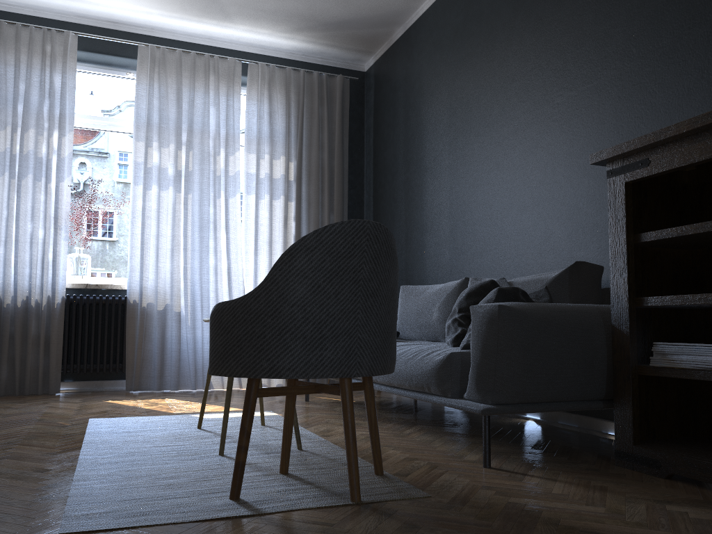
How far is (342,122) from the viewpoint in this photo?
219 inches

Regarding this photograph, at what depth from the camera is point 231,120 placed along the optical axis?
5.17 metres

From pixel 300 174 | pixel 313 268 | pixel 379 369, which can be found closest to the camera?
pixel 313 268

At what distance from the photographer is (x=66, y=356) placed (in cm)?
463

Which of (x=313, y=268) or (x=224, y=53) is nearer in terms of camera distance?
(x=313, y=268)

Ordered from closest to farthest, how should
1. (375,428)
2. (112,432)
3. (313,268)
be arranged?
(313,268) → (375,428) → (112,432)

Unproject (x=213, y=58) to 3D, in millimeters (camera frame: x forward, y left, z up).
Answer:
(5191, 1197, 1842)

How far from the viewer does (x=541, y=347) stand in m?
2.23

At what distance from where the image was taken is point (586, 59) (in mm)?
3085

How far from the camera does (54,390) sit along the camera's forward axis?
454 centimetres

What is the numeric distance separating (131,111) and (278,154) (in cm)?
131

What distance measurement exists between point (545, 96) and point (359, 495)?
250 centimetres

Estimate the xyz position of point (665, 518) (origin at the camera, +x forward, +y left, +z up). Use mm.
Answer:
(1631, -818, -639)

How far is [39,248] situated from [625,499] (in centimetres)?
429

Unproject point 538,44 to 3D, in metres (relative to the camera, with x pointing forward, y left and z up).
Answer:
(3.45, -1.02, 1.30)

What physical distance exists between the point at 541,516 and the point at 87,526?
46.0 inches

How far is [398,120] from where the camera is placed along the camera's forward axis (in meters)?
5.15

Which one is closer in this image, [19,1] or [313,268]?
[313,268]

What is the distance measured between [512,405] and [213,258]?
3347 millimetres

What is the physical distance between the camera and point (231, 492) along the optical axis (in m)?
1.78

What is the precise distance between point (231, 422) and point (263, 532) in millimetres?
1791

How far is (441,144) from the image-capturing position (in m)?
4.45

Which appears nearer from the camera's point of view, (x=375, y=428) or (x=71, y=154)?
(x=375, y=428)
